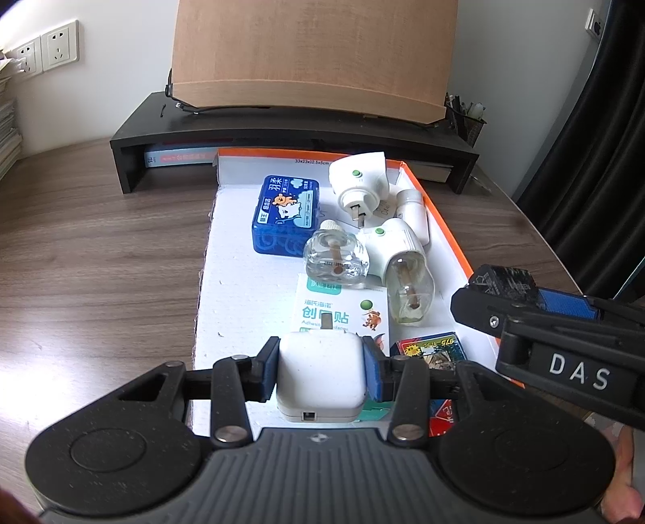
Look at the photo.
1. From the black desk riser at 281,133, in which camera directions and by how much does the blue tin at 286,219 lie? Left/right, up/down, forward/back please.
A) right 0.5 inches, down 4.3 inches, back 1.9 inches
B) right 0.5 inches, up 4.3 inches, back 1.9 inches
A)
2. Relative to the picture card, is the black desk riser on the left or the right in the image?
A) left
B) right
A)
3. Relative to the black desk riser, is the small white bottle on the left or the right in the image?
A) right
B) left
A)
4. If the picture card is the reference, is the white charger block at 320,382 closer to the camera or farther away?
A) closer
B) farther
A)
